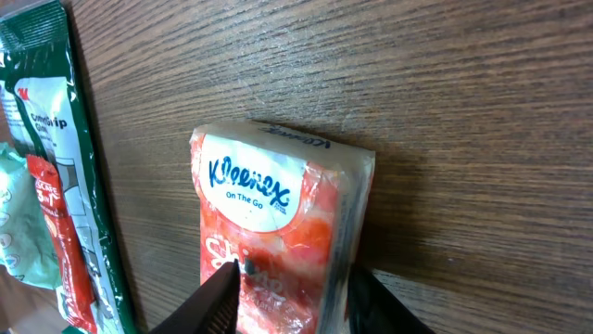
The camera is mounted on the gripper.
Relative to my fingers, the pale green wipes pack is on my left.
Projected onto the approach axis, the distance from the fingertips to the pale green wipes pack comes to 10.8 cm.
